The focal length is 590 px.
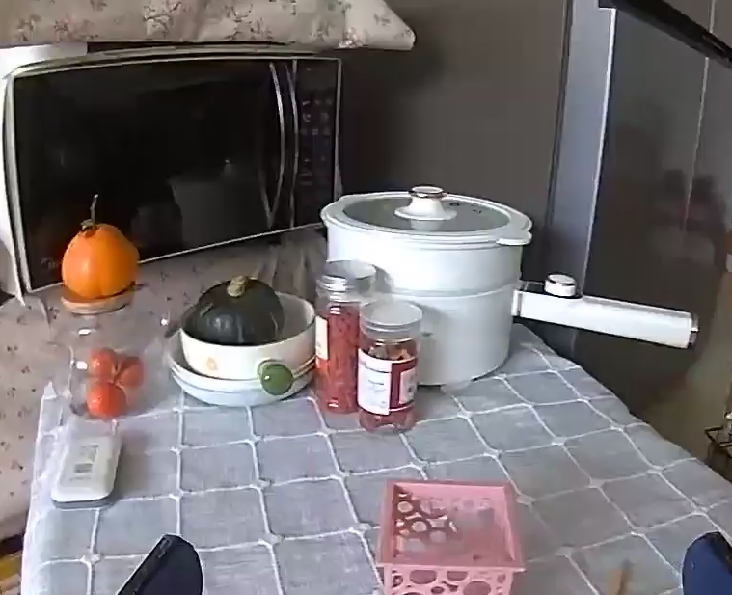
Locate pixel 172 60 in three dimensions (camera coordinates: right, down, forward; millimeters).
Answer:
(-231, -281, 634)

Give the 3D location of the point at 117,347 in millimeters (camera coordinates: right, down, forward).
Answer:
(-269, 46, 599)

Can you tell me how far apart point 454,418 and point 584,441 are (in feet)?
0.443

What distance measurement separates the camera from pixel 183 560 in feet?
0.295

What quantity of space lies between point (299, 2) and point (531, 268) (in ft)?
1.617

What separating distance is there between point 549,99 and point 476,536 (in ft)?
2.054

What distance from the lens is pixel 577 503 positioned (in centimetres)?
45.9

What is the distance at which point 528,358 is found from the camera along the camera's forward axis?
0.718m

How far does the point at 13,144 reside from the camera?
539 mm

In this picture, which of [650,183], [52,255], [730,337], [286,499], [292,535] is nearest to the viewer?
[292,535]

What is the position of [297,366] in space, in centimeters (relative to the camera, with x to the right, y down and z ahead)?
(-7.0, 6.9, 60.1)

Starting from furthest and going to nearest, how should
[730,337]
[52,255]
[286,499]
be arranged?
[730,337], [52,255], [286,499]

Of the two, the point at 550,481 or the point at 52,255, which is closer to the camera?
the point at 550,481

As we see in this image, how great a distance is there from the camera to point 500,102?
32.23 inches

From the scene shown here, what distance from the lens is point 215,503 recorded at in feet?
1.519

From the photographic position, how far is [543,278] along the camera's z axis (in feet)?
2.705

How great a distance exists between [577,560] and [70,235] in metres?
0.610

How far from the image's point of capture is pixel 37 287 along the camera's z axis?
603 millimetres

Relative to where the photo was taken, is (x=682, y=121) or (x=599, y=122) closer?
(x=599, y=122)

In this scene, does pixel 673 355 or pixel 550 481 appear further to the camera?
pixel 673 355

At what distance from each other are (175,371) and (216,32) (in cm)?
39.5

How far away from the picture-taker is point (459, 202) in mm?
727

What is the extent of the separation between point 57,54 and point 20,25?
0.074 meters
